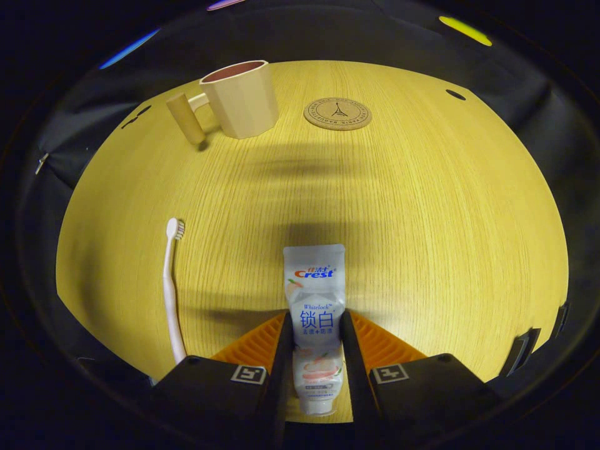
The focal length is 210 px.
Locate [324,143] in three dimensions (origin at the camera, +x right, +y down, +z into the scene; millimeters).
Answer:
(26, -105, 211)

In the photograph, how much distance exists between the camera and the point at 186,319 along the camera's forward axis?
0.148 m

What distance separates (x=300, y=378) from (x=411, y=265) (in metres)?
0.137

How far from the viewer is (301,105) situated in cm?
24.9

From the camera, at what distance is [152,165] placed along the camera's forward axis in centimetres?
24.1

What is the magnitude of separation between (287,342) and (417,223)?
155 millimetres

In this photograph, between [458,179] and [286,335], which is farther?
[458,179]

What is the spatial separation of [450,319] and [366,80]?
445mm

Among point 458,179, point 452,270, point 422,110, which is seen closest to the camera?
point 452,270

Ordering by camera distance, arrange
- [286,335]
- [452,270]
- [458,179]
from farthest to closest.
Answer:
[458,179] → [452,270] → [286,335]

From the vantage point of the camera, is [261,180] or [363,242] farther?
[261,180]

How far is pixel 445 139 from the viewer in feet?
0.668

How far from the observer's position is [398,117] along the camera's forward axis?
0.225 metres

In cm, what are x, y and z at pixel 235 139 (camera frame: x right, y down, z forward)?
(-8.5, -12.4, 22.8)

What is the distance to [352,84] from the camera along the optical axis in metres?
0.273

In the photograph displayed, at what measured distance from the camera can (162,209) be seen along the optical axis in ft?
0.658

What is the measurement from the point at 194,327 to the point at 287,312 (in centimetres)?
9.4

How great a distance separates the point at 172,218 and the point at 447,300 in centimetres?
28.1

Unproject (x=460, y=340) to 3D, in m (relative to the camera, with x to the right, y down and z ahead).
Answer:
(0.146, 0.122, 0.110)

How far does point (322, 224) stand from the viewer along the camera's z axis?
170mm

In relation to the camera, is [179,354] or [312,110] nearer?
[179,354]

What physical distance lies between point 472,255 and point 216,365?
0.226 meters

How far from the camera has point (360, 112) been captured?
0.745ft
